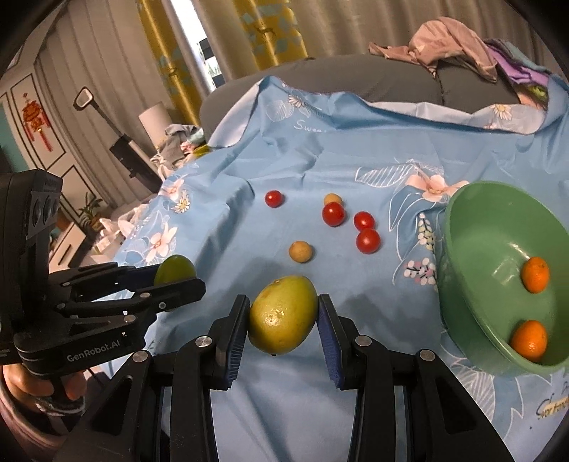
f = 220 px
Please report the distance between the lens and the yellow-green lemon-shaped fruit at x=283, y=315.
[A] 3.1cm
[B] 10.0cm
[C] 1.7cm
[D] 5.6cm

B

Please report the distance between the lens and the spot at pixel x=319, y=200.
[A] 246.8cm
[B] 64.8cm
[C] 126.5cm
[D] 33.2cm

D

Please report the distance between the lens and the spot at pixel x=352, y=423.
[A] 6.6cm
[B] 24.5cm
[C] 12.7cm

C

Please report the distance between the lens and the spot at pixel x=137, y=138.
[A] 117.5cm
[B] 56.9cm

A

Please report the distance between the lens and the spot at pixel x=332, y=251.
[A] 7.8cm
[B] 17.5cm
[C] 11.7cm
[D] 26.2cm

D

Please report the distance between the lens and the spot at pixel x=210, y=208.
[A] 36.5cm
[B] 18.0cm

A

